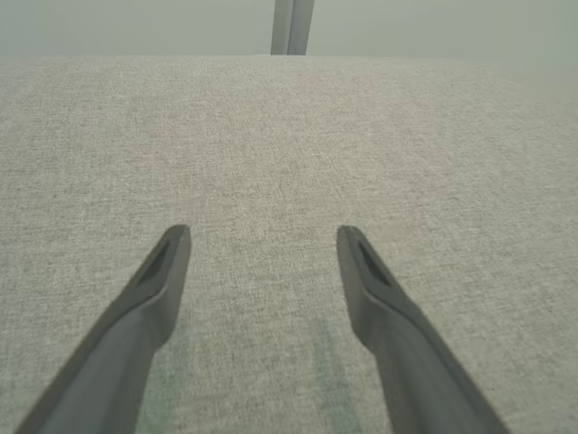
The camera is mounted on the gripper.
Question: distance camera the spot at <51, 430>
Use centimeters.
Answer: 5.2 centimeters

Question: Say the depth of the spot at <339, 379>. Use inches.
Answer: 4.5 inches

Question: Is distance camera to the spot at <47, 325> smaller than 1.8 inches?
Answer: no

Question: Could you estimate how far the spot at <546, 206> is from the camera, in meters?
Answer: 0.193 meters

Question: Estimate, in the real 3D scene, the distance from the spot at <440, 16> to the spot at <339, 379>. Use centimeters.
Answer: 79.3 centimeters

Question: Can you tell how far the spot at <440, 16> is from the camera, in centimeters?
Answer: 72.0 centimeters

